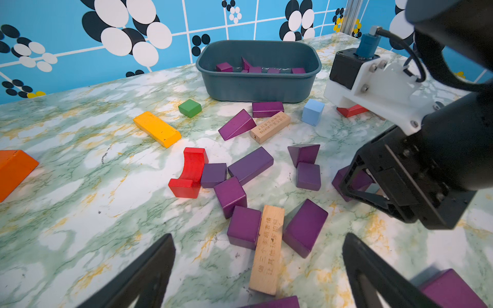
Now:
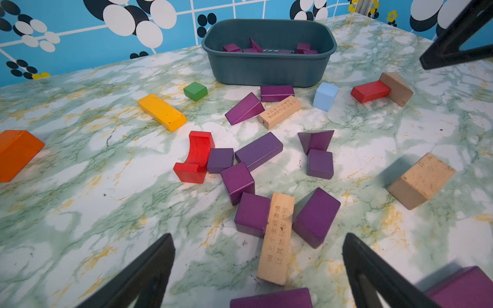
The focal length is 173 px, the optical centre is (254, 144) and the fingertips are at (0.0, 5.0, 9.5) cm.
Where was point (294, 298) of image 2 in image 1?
[284, 306]
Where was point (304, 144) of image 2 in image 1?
[293, 157]
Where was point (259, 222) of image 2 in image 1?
[251, 234]
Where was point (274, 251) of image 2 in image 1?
[266, 262]
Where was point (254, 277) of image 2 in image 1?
[246, 289]
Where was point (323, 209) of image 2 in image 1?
[312, 219]
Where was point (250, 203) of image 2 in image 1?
[242, 216]
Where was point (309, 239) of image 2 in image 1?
[298, 249]
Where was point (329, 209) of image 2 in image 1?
[317, 219]
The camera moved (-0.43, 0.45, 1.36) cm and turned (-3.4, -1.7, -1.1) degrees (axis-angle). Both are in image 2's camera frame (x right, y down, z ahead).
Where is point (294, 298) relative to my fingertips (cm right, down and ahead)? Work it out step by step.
In image 1: (284, 306)
Lens distortion: small
With the camera's turn undone = (284, 306) rotated by (3.4, 1.7, 1.1) degrees = (285, 289)
Parallax in x = 285 - 294 = -9 px, too small to triangulate
Depth ≈ 12.7 cm
Right of the camera ≈ 2.9 cm
Down from the camera ≈ 10.6 cm
From the fingertips = (right, down, depth) - fingertips = (2.9, 10.6, 12.7) - (0.0, 5.0, 9.5) = (2.9, 5.6, 3.2) cm
Is that point where the fingertips would close? no
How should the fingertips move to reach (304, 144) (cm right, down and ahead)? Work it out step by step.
In image 1: (293, 157)
Lens distortion: small
With the camera's turn undone = (293, 157) rotated by (3.4, 1.7, 1.1) degrees = (298, 148)
Parallax in x = 298 - 304 = -6 px, too small to triangulate
Depth ≈ 24.2 cm
Right of the camera = (x - centre x) · depth / focal length = (304 - 254) · 24.2 / 173 = 7.0 cm
Down from the camera = (y - centre y) · depth / focal length = (144 - 144) · 24.2 / 173 = 0.0 cm
From the fingertips = (right, down, depth) - fingertips = (7.0, 0.0, 24.2) - (0.0, 5.0, 9.5) = (7.0, -5.0, 14.7) cm
Is that point where the fingertips would close? no
